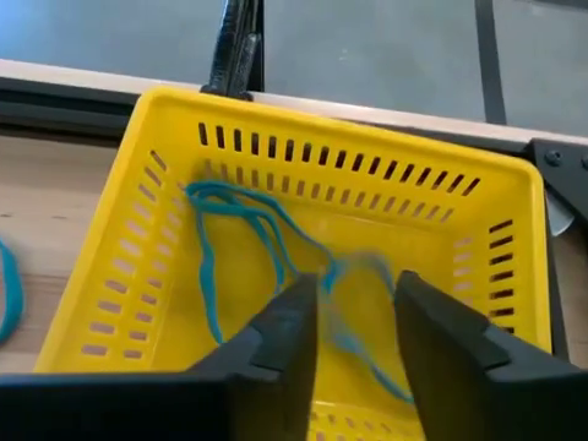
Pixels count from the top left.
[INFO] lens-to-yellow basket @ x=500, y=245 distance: 6.1 in
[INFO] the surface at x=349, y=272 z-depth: 7.2 in
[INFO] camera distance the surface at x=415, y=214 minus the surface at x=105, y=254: 1.9 in
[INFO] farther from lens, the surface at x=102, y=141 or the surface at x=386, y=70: the surface at x=386, y=70
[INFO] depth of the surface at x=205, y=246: 7.2 in
